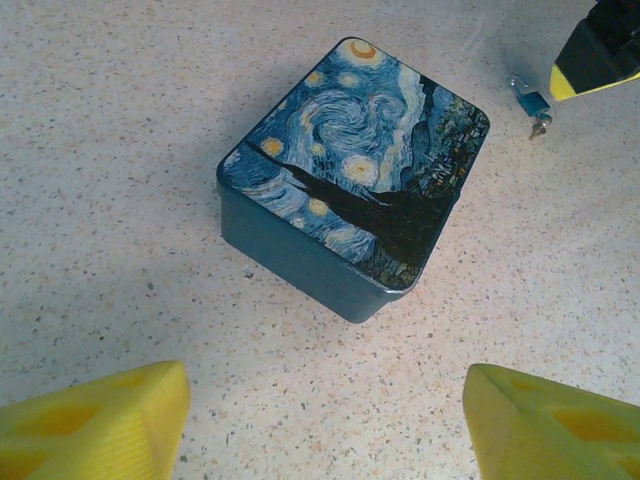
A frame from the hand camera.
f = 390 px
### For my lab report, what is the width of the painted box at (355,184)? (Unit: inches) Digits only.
5.1

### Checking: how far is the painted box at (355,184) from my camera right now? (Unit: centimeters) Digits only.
23.2

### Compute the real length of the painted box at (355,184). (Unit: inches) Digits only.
7.2

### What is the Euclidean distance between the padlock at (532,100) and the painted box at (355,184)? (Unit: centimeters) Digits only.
30.5

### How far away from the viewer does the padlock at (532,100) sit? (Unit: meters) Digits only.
0.420

